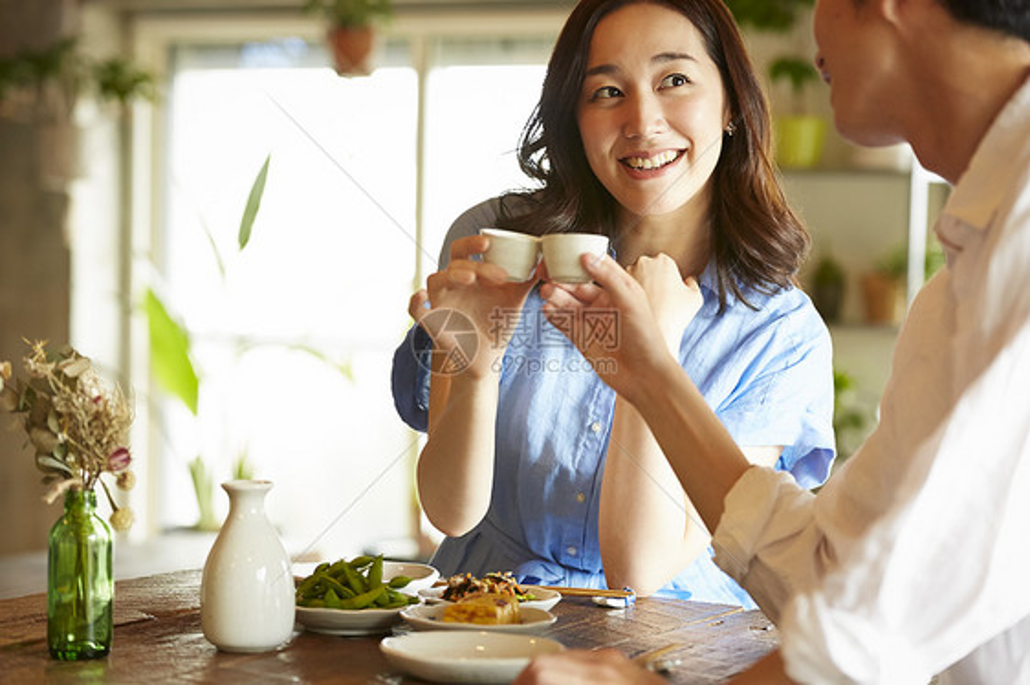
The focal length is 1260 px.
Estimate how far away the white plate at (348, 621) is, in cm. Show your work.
Opposite edges: (295, 619), (400, 620)
True span ≈ 12.3 cm
Span in pixels = √((400 − 295)² + (620 − 619)²) = 105 px
Depth = focal length × true span ÷ span in pixels = 1260 × 12.3 ÷ 105 = 147.6 cm
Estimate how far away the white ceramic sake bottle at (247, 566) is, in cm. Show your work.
Opposite edges: (247, 479), (247, 652)
True span ≈ 19.1 cm
Span in pixels = 652 − 479 = 173 px
Depth = focal length × true span ÷ span in pixels = 1260 × 19.1 ÷ 173 = 139.1 cm
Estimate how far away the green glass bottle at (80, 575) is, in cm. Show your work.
Opposite edges: (80, 491), (80, 659)
True span ≈ 18.4 cm
Span in pixels = 659 − 491 = 168 px
Depth = focal length × true span ÷ span in pixels = 1260 × 18.4 ÷ 168 = 138.0 cm
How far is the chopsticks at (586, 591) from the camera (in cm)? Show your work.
Opposite edges: (526, 589), (635, 593)
True span ≈ 14.8 cm
Span in pixels = √((635 − 526)² + (593 − 589)²) = 109 px
Depth = focal length × true span ÷ span in pixels = 1260 × 14.8 ÷ 109 = 171.1 cm
